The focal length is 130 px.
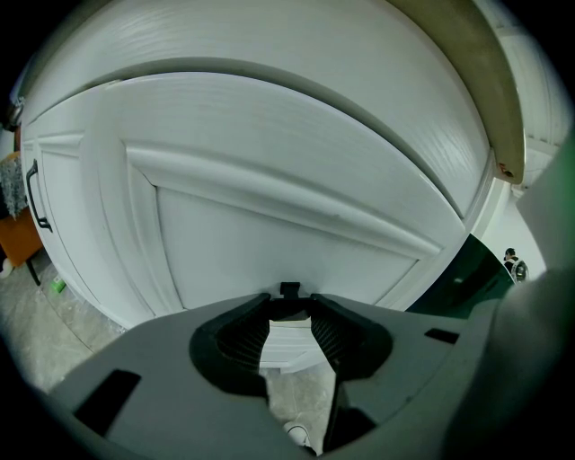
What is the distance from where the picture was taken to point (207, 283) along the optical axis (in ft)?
0.315

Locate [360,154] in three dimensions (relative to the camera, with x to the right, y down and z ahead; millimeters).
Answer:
(34, -35, 55)

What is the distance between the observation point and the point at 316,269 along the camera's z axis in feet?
0.313

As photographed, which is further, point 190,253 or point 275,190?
point 190,253

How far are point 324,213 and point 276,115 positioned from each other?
0.049 meters

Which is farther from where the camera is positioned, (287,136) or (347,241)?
(347,241)

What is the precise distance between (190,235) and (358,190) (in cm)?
10.1

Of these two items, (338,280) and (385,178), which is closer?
(385,178)

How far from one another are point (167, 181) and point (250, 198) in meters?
0.043

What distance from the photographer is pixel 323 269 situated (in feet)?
0.314

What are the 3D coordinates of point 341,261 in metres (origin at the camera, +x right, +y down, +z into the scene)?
(0.040, 0.025, 0.094)

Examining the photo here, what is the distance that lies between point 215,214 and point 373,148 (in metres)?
0.088

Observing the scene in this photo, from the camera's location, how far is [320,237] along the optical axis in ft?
0.265

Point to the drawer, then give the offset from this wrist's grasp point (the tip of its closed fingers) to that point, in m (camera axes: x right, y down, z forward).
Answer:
[269, 216], offset (-0.017, -0.059, -0.040)

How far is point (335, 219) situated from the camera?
0.069 meters

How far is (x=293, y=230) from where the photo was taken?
0.077 metres

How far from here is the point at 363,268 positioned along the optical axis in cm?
9.9

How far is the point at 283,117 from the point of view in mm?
45
